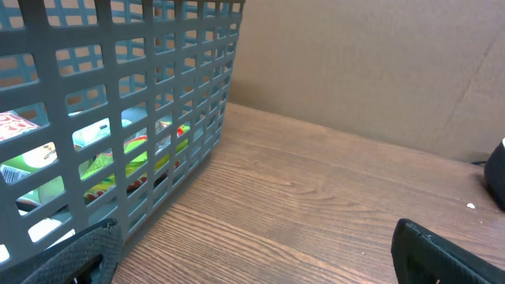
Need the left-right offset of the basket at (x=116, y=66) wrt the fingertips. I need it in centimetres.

9.7 centimetres left.

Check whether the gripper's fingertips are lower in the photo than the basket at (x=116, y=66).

Yes.

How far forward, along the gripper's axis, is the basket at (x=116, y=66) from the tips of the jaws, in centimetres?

11.5 centimetres.

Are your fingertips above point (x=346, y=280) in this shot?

Yes.

